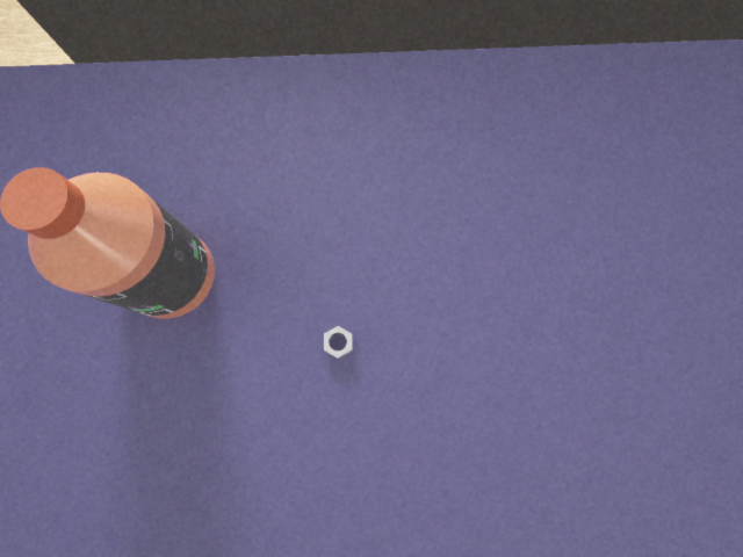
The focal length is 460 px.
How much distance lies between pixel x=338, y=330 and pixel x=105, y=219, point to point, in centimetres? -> 15.7
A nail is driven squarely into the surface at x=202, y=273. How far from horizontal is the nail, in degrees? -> 0
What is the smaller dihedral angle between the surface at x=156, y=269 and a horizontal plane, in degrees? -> 90
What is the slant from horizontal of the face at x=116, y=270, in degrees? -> 54
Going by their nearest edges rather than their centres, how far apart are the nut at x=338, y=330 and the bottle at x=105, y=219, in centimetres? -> 9.2
